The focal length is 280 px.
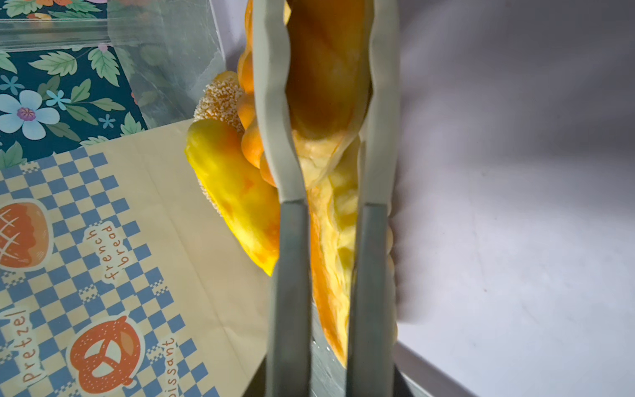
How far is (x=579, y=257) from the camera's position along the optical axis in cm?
9.7

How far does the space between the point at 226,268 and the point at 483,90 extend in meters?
0.27

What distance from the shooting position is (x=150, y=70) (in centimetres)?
43.7

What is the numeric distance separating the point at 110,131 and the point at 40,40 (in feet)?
0.60

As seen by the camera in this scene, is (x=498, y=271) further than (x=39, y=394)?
No

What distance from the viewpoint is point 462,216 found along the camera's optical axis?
0.12 meters

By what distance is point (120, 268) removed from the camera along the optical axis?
0.26m

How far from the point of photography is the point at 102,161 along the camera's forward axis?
0.28 meters

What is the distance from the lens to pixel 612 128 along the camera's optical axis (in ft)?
0.26

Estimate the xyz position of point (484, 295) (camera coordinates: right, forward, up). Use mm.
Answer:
(78, 130, -43)

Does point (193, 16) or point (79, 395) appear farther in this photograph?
point (193, 16)

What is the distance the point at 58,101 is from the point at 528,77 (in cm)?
78.8

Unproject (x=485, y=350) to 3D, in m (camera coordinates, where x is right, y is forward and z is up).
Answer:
(0.086, 0.141, -0.073)

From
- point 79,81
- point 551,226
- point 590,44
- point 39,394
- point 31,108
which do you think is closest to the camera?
point 590,44

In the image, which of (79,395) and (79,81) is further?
(79,81)

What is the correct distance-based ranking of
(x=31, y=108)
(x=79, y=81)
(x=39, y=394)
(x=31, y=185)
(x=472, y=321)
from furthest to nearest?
(x=79, y=81), (x=31, y=108), (x=31, y=185), (x=39, y=394), (x=472, y=321)

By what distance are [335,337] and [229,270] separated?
17.0 cm

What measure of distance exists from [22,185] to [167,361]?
18.9 cm

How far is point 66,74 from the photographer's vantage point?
597 mm

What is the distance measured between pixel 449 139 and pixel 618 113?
0.05m

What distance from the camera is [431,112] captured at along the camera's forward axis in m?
0.12

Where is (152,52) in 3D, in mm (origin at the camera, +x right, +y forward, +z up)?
(-232, 404, 193)

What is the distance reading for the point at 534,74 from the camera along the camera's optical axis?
0.294ft
